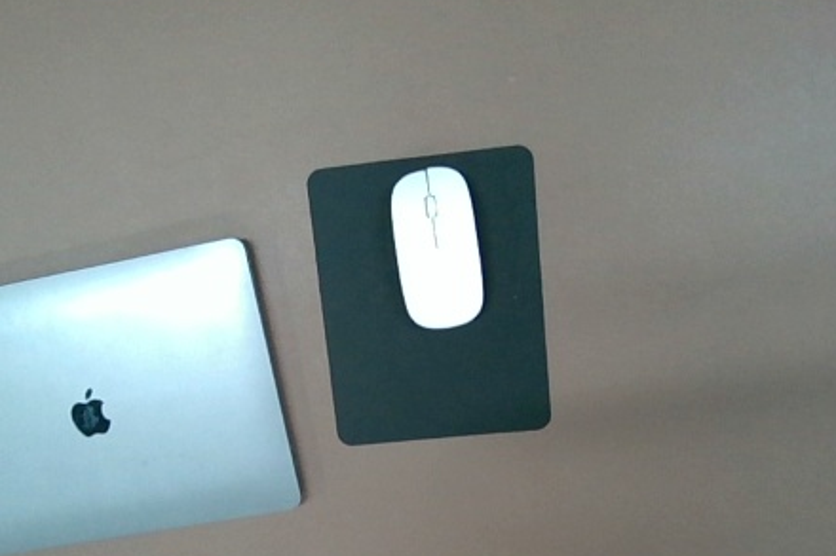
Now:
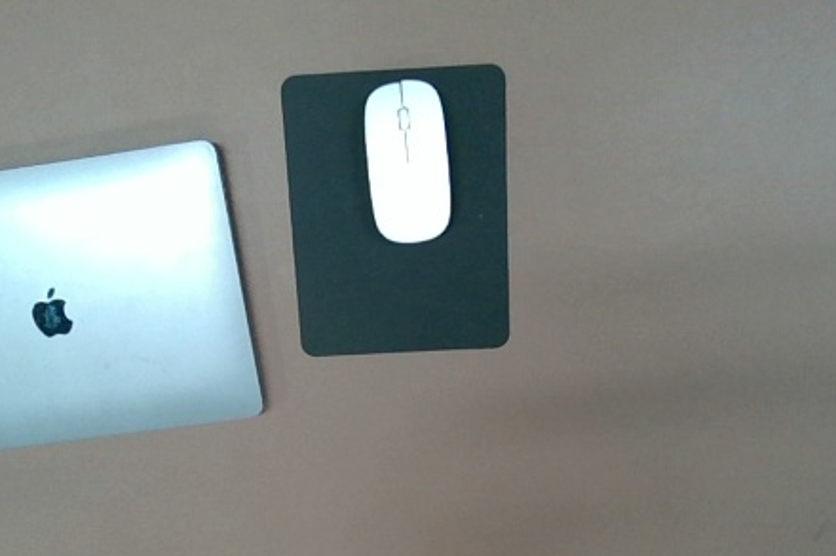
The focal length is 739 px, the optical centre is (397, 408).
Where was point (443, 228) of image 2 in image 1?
[477, 312]
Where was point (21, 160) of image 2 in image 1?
[58, 266]
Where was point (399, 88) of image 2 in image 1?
[426, 175]
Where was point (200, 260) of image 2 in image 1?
[233, 356]
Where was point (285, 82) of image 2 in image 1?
[312, 176]
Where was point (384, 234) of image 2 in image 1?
[417, 321]
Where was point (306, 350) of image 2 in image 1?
[343, 439]
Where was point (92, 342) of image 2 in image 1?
[129, 440]
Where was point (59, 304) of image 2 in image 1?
[97, 404]
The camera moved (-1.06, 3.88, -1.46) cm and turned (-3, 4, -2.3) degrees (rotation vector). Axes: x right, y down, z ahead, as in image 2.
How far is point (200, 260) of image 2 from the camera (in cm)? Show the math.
Same point in image 1: (233, 356)
Lens distortion: small
With the camera's turn undone = (233, 356) rotated by (3, -4, 2.3) degrees = (180, 308)
Shift in y = 308 − 260 = 48 px
Pixels from centre = 308 − 408 = -100 px
Depth = (focal length × move down − pixels from centre × move ahead) ÷ shift = (739 × 3.88 − (-100) × (-1.46)) ÷ 48 = (2867.32 − 146) ÷ 48 = 2721.32 ÷ 48 = 56.7 cm
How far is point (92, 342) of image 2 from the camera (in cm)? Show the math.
Same point in image 1: (129, 440)
Lens distortion: small
With the camera's turn undone = (129, 440) rotated by (3, -4, 2.3) degrees = (69, 390)
Shift in y = 390 − 342 = 48 px
Pixels from centre = 390 − 408 = -18 px
Depth = (focal length × move down − pixels from centre × move ahead) ÷ shift = (739 × 3.88 − (-18) × (-1.46)) ÷ 48 = (2867.32 − 26.28) ÷ 48 = 2841.04 ÷ 48 = 59.2 cm
